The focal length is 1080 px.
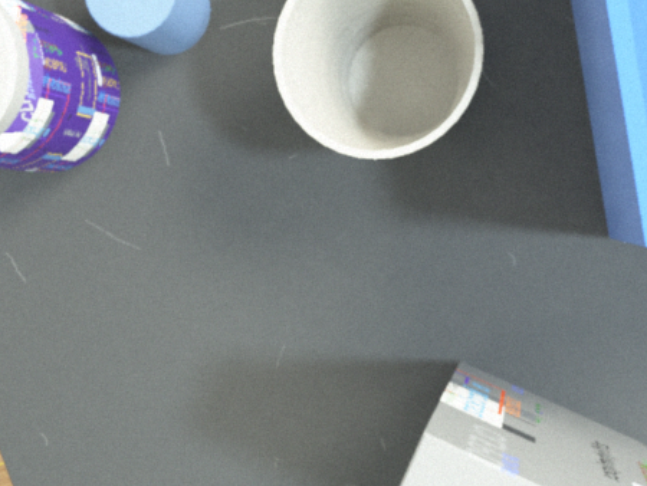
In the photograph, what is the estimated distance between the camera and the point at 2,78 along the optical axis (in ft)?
1.470

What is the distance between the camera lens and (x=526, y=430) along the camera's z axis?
42.3 cm

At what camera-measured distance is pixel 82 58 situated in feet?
1.673

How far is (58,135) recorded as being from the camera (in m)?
0.501

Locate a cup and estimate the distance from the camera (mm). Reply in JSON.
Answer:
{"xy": [378, 51], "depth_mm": 527}

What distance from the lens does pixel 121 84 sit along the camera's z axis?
0.557 metres

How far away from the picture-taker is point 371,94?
528 millimetres

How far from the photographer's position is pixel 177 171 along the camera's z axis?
552 mm

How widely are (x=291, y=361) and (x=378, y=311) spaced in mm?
52

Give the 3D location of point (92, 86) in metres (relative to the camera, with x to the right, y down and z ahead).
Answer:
(-0.109, -0.074, 0.517)

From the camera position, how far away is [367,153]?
0.437 meters

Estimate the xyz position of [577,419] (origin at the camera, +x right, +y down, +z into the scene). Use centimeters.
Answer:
(11.9, 8.2, 50.0)
